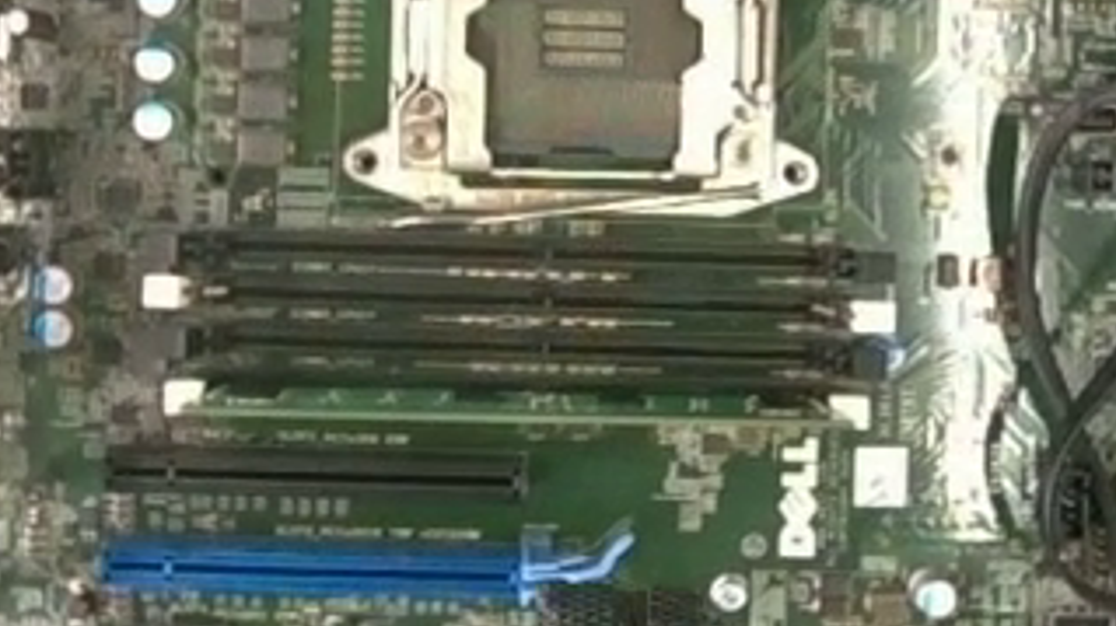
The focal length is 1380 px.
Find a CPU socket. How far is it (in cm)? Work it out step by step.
Location: (582, 5)
Edge pixels: (395, 33), (780, 39)
Span in the image = √((780 - 395)² + (39 - 33)²) = 385 px
Physical span ≈ 8.4 cm
Distance from the camera = focal length · physical span / span in the image = 1380 · 8.4 / 385 = 30.1 cm
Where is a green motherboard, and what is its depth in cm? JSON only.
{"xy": [449, 159], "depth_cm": 30.0}
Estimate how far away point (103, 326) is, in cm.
30.3
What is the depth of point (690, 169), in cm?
30.1
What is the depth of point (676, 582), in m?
0.305
